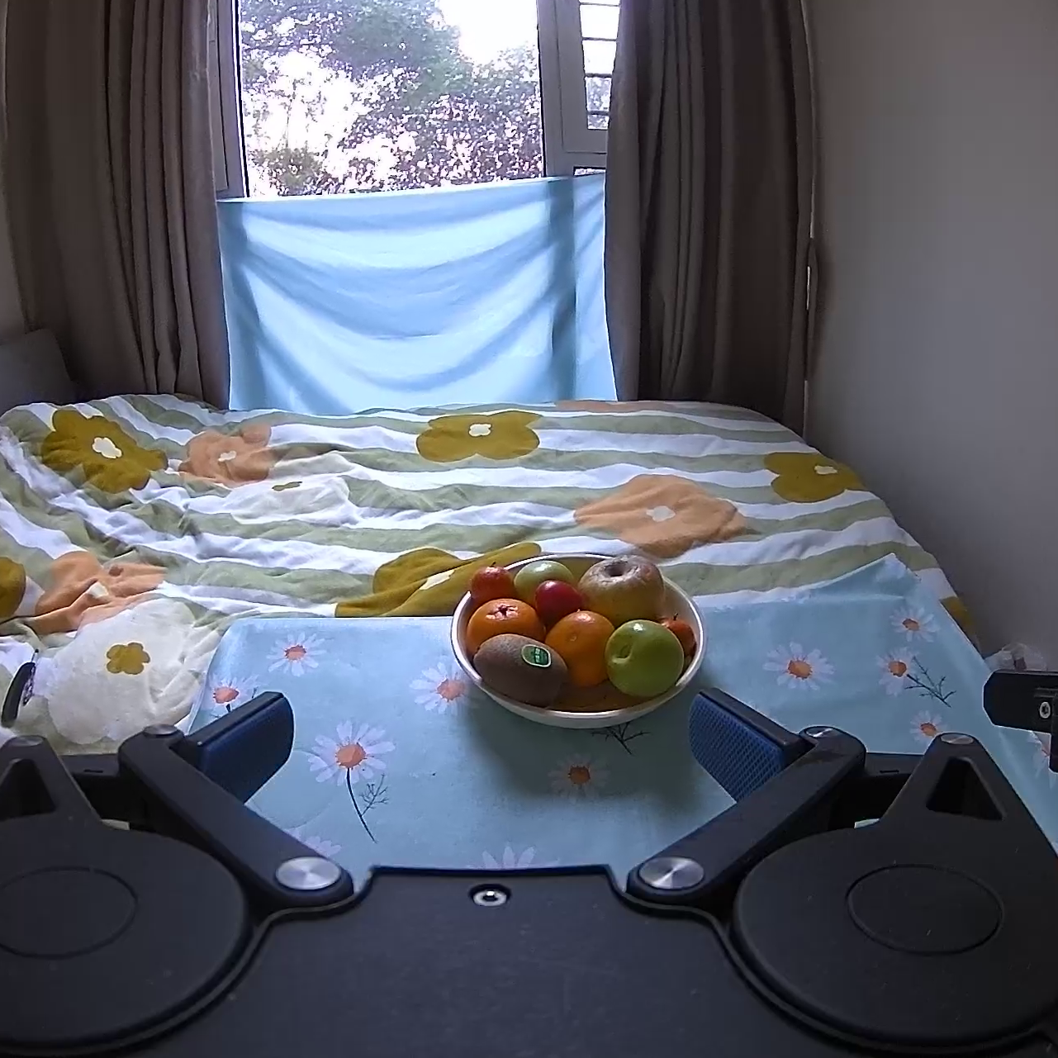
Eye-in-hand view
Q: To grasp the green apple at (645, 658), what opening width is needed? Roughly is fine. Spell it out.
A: Six centimetres
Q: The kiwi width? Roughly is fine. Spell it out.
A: Four centimetres
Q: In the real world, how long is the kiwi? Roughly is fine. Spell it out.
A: Seven centimetres
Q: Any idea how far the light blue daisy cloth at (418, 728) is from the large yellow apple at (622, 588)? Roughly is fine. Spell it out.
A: Nineteen centimetres
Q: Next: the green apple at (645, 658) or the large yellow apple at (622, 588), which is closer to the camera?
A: The green apple
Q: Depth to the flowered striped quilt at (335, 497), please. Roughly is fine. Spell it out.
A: One hundred fifteen centimetres
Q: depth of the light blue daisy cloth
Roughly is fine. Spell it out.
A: Forty-four centimetres
